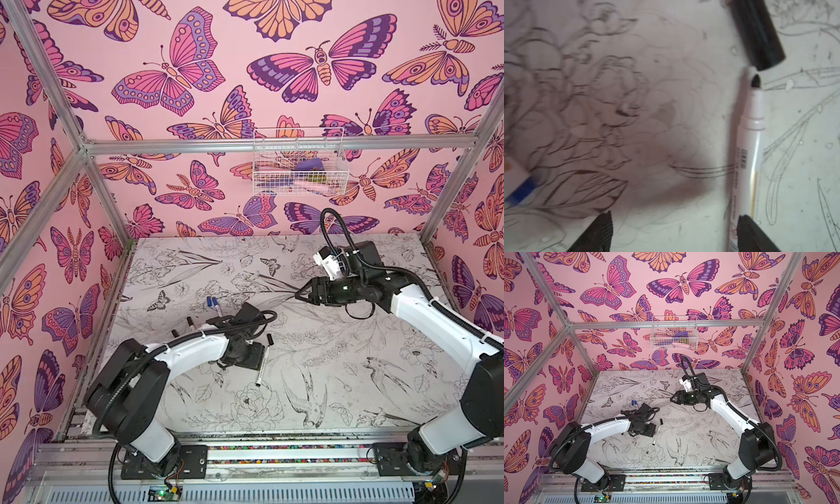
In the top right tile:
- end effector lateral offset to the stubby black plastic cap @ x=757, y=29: 4 cm right.
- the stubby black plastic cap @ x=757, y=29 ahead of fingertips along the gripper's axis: 3 cm.
